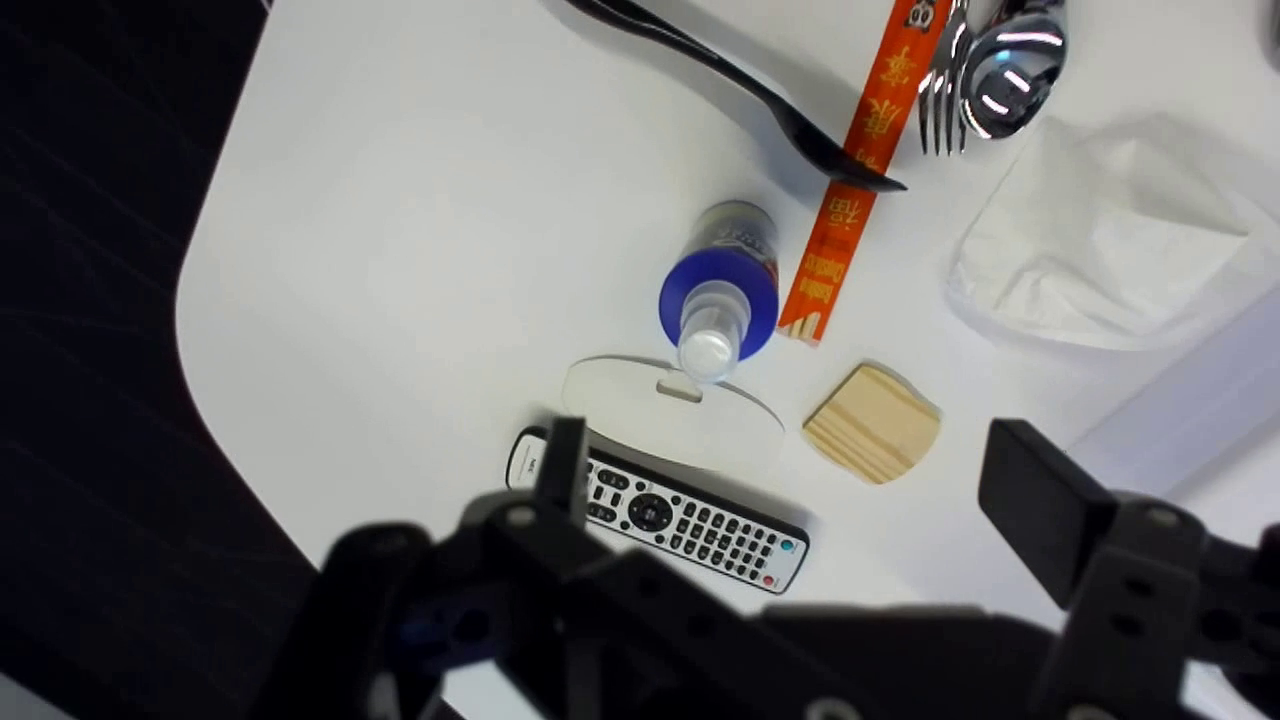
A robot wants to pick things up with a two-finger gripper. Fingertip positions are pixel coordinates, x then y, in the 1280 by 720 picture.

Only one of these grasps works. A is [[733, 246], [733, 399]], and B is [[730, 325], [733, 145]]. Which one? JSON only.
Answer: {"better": "A", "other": "finger_hits_object"}

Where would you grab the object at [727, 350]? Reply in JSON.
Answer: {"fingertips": [[640, 327], [785, 295]]}

